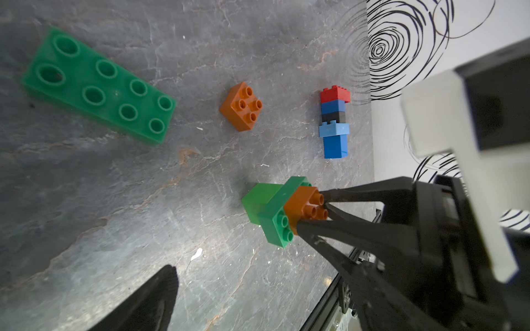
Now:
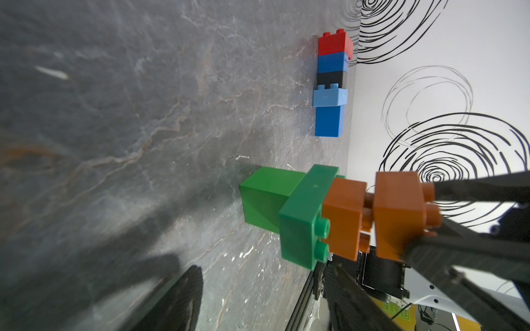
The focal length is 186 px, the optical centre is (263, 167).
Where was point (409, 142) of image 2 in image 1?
[437, 165]
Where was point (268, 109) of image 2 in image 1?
[280, 139]
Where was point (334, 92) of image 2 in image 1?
[333, 126]
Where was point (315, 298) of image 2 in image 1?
[342, 311]
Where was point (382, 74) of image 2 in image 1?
[398, 107]
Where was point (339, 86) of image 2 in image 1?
[337, 121]
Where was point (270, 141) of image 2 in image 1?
[283, 158]
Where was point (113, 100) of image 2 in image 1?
[213, 136]
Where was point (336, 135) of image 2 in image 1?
[340, 156]
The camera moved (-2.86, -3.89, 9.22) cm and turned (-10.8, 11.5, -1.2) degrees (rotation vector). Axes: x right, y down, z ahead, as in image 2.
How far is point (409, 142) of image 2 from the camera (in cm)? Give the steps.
Match in image 1: (437, 165)
Lens distortion: small
Corrected for the turn = (437, 165) rotated by (10.8, -11.5, 1.2) degrees = (380, 135)
Parallax in x = 380 - 409 = -29 px
Pixels from centre = 380 - 263 = 117 px
Depth = (focal length * move right - pixels from centre * move ahead) / parallax = (186 * (-2.86) - 117 * 9.22) / (-29) = (-531.96 - 1078.74) / (-29) = -1610.7 / (-29) = 55.5 cm
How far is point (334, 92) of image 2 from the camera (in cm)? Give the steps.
Match in image 1: (333, 126)
Lens distortion: small
Corrected for the turn = (333, 126) rotated by (10.8, -11.5, 1.2) degrees = (297, 92)
Parallax in x = 297 - 334 = -37 px
Pixels from centre = 297 - 263 = 34 px
Depth = (focal length * move right - pixels from centre * move ahead) / parallax = (186 * (-2.86) - 34 * 9.22) / (-37) = (-531.96 - 313.48) / (-37) = -845.44 / (-37) = 22.8 cm
